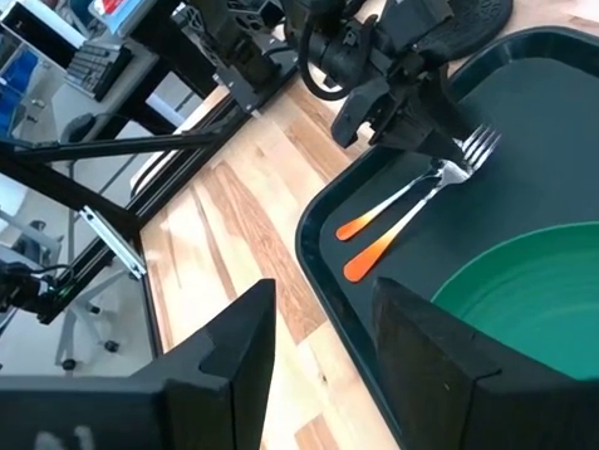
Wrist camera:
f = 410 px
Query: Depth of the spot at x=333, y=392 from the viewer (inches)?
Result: About 16 inches from the camera.
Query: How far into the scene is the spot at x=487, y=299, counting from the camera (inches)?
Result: Somewhere near 14 inches.
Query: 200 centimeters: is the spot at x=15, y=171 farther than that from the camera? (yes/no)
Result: no
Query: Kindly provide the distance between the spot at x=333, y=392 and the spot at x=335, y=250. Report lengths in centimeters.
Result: Somewhere around 16 centimeters.
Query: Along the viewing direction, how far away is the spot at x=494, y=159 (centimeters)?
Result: Approximately 42 centimeters.
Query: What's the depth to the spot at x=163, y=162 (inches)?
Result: About 35 inches from the camera.
